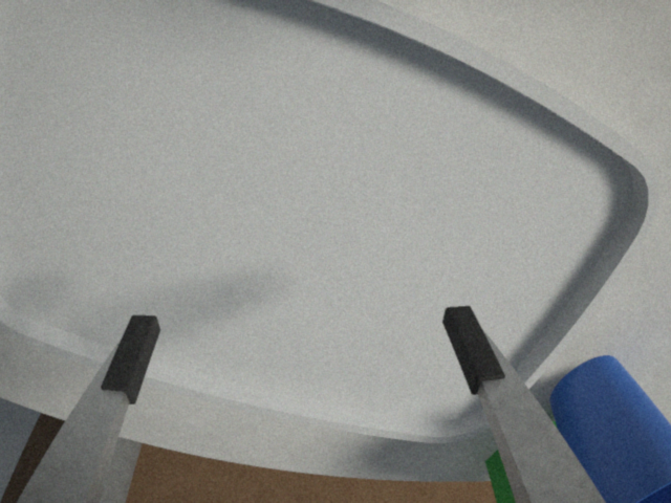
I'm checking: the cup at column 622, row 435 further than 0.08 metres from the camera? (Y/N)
Y
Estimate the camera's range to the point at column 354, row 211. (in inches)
Roughly 6.6 inches from the viewpoint.
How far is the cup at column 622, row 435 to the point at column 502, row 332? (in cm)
Roughly 9.8 centimetres in a straight line.
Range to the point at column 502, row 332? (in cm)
I'd say 21.2 centimetres.
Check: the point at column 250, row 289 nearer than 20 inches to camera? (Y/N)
Y
